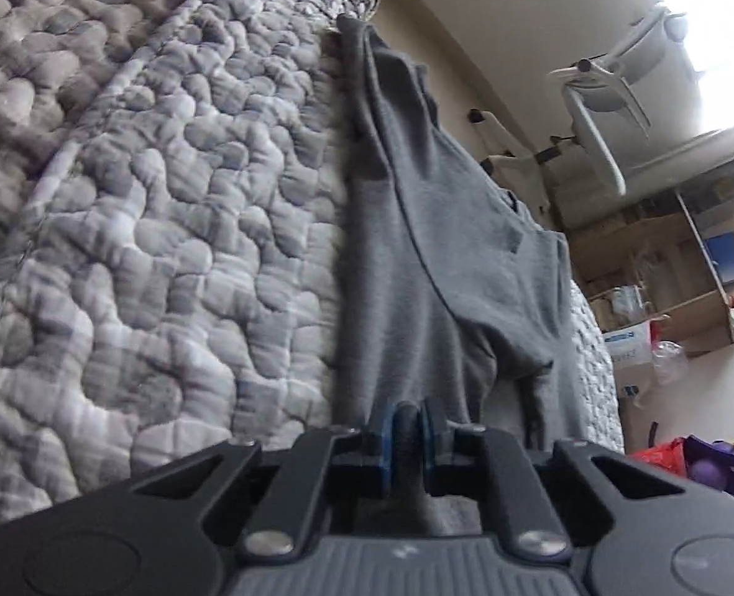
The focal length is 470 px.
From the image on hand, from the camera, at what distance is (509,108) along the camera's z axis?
213.7cm

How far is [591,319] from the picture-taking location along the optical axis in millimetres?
533

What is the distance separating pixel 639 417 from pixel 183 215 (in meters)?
2.193

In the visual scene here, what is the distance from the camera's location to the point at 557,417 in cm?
28.8

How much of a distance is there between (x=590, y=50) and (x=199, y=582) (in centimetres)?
238.3

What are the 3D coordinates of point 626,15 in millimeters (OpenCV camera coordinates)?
(1175, -1325, 1617)

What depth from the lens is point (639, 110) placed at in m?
1.389

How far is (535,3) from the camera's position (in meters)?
1.692

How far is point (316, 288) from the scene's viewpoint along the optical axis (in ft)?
0.584

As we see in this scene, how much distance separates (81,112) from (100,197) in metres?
0.041

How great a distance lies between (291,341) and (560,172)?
254.9 cm

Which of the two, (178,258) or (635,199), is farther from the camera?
(635,199)

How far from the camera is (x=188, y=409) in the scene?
123mm

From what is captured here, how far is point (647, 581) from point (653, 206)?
2.630 m

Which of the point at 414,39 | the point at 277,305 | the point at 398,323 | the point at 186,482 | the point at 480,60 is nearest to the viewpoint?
the point at 186,482

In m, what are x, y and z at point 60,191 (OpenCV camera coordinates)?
(-0.093, -0.032, 0.116)

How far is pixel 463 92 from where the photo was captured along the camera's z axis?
193.8 centimetres

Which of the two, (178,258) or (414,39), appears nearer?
(178,258)

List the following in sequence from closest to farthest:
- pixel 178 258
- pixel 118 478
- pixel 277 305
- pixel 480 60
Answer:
pixel 118 478, pixel 178 258, pixel 277 305, pixel 480 60

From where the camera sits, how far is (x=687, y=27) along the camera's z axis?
1.310 metres

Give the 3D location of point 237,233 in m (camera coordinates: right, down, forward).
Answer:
(-0.046, -0.023, 0.160)

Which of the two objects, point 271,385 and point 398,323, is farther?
point 398,323

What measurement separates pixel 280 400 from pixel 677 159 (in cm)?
250.7
